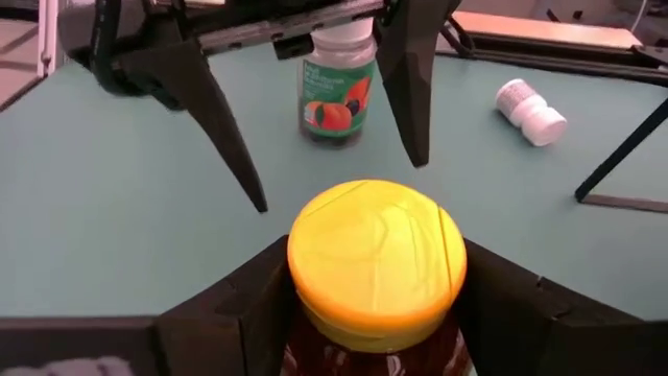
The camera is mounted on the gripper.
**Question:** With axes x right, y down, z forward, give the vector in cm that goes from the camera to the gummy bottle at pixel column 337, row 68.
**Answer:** 0.2, -8.7, 24.1

